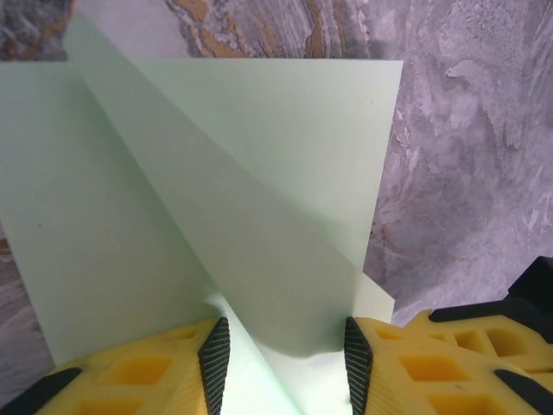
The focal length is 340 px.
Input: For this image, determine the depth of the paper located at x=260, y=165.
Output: Roughly 8.0 cm
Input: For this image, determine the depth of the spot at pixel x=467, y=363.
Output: Roughly 6.3 cm
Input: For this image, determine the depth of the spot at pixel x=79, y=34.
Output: Roughly 5.0 cm
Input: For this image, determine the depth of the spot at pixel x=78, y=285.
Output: Roughly 6.4 cm
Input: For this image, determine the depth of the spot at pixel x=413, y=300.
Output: Roughly 18.2 cm
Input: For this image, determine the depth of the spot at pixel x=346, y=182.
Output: Roughly 10.4 cm
